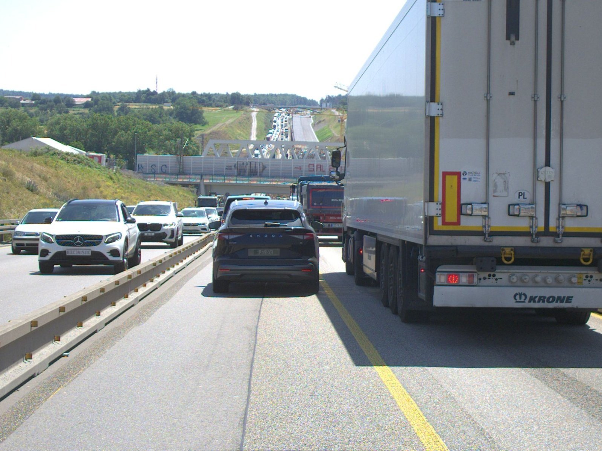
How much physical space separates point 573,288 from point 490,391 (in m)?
2.90

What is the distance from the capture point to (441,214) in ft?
42.8

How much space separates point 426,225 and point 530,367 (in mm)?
2478

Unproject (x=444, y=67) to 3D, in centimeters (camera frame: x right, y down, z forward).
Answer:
(145, -158, 1304)

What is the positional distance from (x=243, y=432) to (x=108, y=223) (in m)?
20.7

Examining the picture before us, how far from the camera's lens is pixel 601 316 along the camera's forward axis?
15.7m

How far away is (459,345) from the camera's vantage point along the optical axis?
13.6 metres

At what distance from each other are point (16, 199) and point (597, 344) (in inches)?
2577

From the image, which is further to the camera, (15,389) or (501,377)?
(501,377)

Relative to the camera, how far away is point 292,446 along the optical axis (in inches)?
318

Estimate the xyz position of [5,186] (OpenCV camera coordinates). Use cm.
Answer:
(-1823, -241, 7934)

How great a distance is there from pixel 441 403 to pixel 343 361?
103 inches

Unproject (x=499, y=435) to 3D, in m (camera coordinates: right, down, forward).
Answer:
(1.32, 1.39, 8.59)

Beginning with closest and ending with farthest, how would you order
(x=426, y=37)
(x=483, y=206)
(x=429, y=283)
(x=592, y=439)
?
(x=592, y=439), (x=483, y=206), (x=426, y=37), (x=429, y=283)

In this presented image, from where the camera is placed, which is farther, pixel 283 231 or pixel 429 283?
pixel 283 231

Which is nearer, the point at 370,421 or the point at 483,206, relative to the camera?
the point at 370,421

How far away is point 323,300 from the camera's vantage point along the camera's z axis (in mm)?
20286

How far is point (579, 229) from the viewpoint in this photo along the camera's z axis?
1310 cm

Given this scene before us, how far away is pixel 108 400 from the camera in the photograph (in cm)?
985

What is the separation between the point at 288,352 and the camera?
1322 cm

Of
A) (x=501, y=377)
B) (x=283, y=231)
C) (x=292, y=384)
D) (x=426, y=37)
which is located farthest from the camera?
(x=283, y=231)

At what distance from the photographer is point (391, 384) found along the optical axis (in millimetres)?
10978

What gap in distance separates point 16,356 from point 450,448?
148 inches
